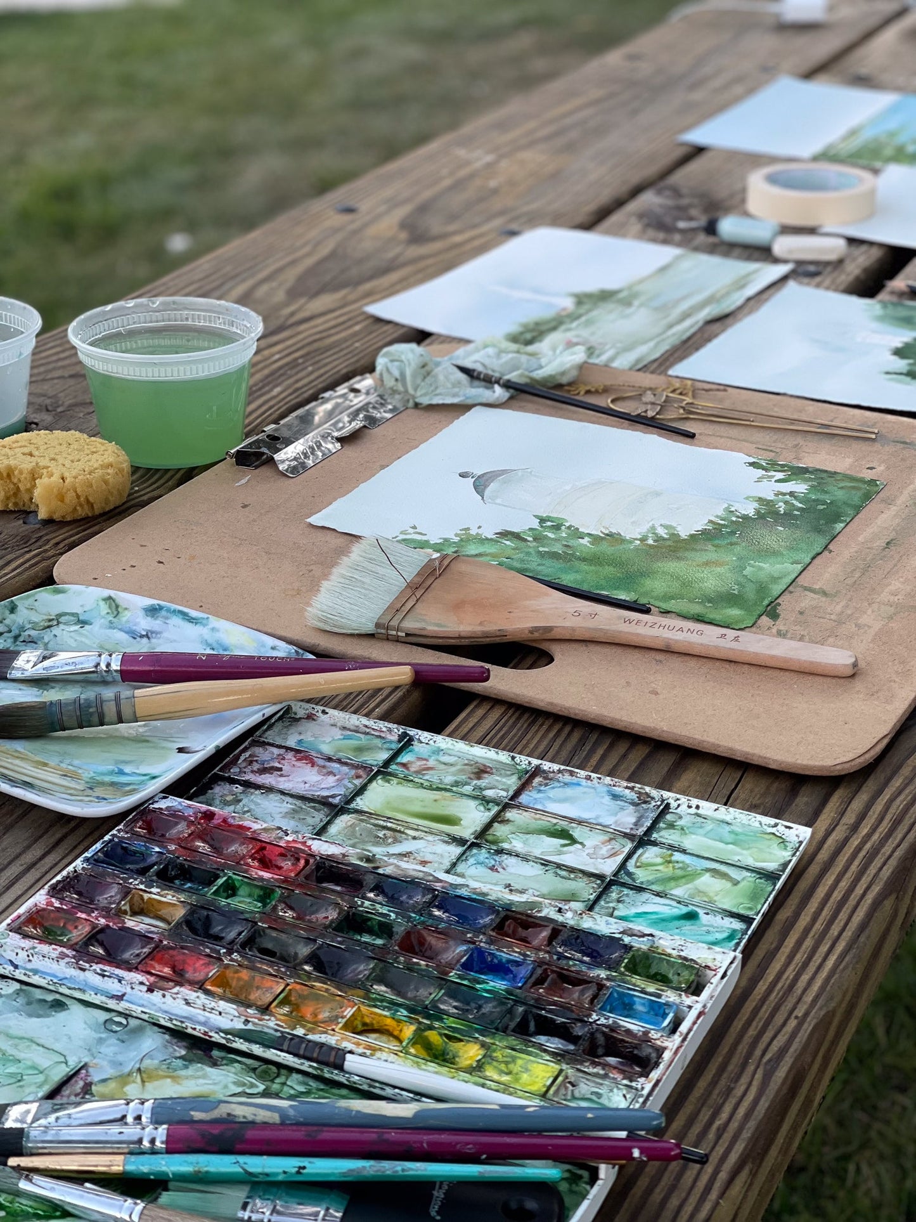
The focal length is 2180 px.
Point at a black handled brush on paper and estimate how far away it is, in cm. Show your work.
Position in the image: (572, 401)
Edge pixels: (454, 367), (694, 435)
Apparent size = sqrt((694 - 454)^2 + (435 - 367)^2) = 249 px
Real size: about 14.0 cm
Distance from the camera = focal length * real size / apparent size = 2180 * 14.0 / 249 = 122.6 cm
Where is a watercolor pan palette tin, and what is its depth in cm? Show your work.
Position in the image: (509, 826)
Edge pixels: (226, 763), (778, 885)
Apparent size = sqrt((778 - 226)^2 + (885 - 763)^2) = 565 px
Real size: about 22.3 cm
Distance from the camera = focal length * real size / apparent size = 2180 * 22.3 / 565 = 86.0 cm
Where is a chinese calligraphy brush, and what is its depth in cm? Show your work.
Position in the image: (516, 612)
Edge pixels: (326, 583), (854, 661)
Apparent size = sqrt((854 - 326)^2 + (661 - 583)^2) = 534 px
Real size: about 24.0 cm
Distance from the camera = focal length * real size / apparent size = 2180 * 24.0 / 534 = 98.0 cm
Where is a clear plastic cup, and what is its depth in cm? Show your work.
Position in the image: (170, 375)
Edge pixels: (82, 314), (243, 429)
Apparent size = sqrt((243 - 82)^2 + (429 - 314)^2) = 198 px
Real size: about 10.4 cm
Distance from the camera = focal length * real size / apparent size = 2180 * 10.4 / 198 = 114.5 cm
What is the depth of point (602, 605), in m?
0.990
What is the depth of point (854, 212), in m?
1.517
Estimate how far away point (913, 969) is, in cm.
150.6
